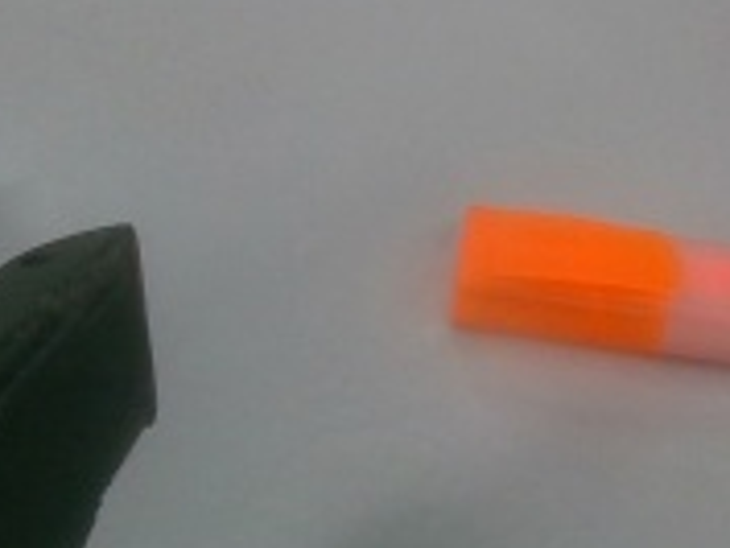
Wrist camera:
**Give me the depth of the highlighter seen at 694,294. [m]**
The depth is 0.161 m.

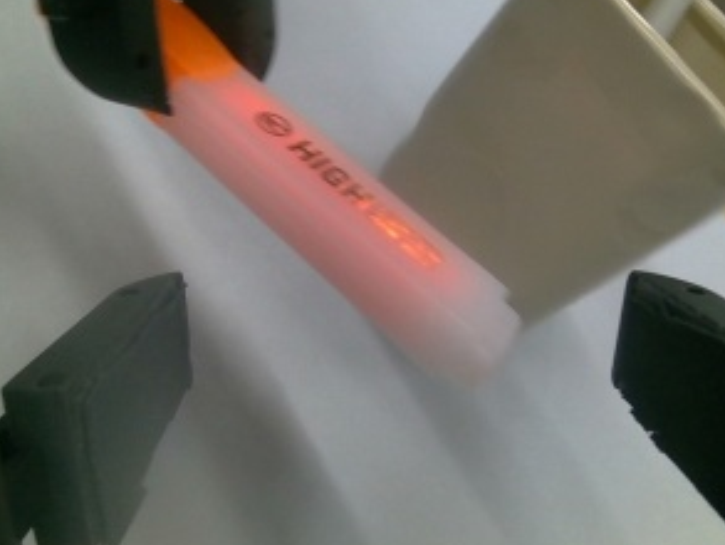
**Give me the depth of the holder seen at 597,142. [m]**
The depth is 0.134 m.

